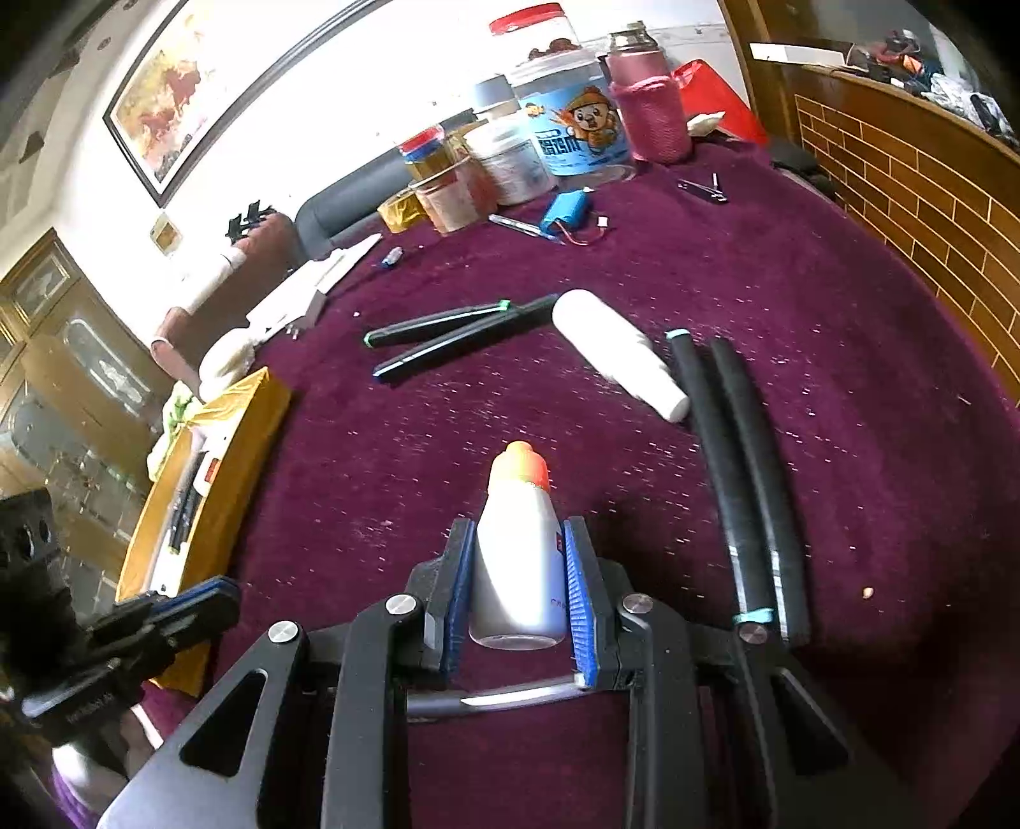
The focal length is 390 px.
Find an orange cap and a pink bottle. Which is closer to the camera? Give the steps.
Orange cap: pixel (519, 467), depth ≈ 13.0 cm
Pink bottle: pixel (651, 109), depth ≈ 29.4 cm
Depths: 13.0 < 29.4
Answer: orange cap
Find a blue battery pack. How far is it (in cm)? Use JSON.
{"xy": [565, 214], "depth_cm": 31.5}
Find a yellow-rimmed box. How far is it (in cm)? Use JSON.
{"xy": [216, 494], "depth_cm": 25.0}
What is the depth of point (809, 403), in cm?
14.6
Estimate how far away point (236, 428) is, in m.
0.285
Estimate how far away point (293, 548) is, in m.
0.227
